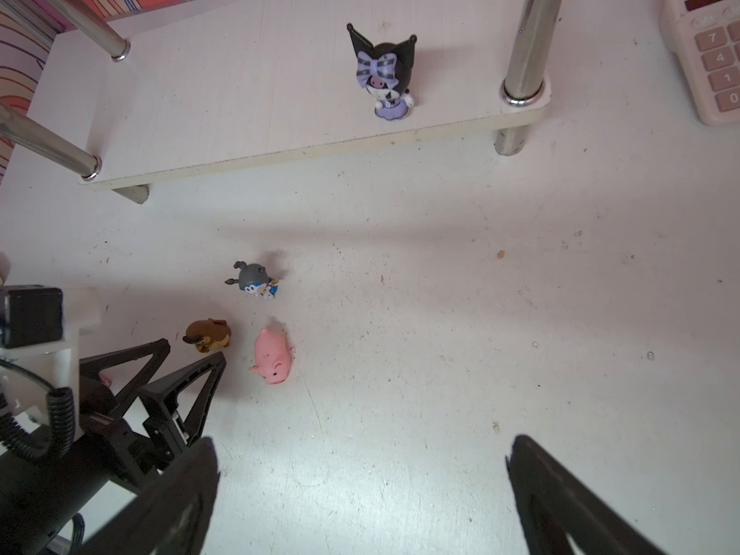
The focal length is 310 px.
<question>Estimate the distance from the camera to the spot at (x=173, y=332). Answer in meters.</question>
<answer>Looks like 0.359m.</answer>
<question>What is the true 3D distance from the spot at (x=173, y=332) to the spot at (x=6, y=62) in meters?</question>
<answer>Roughly 0.653m.</answer>
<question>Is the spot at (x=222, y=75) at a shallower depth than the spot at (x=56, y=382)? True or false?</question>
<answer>False.</answer>
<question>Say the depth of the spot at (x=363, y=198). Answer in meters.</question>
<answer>Roughly 0.338m from the viewpoint.</answer>
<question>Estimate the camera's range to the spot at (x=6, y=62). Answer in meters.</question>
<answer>0.556m or so.</answer>
